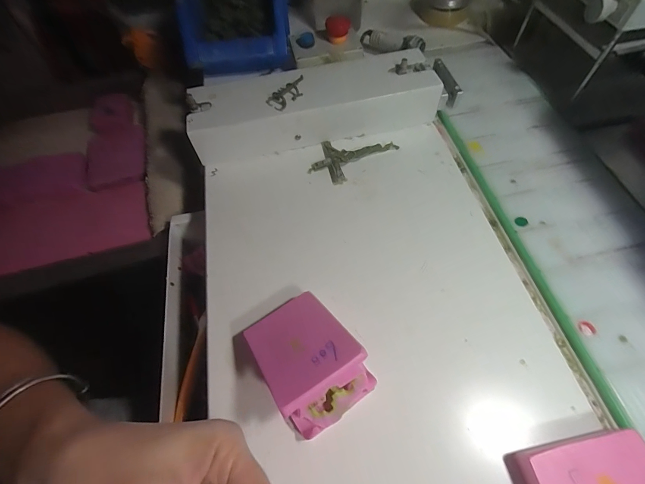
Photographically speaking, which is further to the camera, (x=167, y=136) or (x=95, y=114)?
(x=95, y=114)

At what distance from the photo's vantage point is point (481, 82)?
38.8cm

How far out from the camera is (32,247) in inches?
19.74

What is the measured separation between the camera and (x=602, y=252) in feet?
0.88

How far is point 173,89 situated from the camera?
1.795ft

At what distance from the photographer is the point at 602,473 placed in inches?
7.45

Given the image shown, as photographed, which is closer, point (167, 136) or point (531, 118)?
point (531, 118)

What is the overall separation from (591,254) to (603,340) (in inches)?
2.76

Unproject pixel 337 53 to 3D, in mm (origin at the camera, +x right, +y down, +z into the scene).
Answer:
(17, -221, 389)

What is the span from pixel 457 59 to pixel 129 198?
1.614 feet

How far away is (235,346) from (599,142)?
1.295 ft

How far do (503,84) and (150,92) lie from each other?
52.4 cm

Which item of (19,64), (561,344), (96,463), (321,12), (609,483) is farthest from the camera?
(19,64)

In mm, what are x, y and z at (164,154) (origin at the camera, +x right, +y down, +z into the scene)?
(-217, -120, 457)

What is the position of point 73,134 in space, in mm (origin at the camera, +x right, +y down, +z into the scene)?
(-424, -184, 567)

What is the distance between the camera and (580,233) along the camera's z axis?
276 mm

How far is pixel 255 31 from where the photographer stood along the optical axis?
40.9 cm

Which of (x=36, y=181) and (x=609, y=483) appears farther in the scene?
(x=36, y=181)

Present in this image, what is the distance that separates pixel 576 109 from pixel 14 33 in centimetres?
127.0

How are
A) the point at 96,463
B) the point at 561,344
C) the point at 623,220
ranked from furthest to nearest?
the point at 623,220 → the point at 561,344 → the point at 96,463

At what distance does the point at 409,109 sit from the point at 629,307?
0.25m

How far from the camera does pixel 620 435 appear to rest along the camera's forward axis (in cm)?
19.8

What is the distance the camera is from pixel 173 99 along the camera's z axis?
53.5 cm
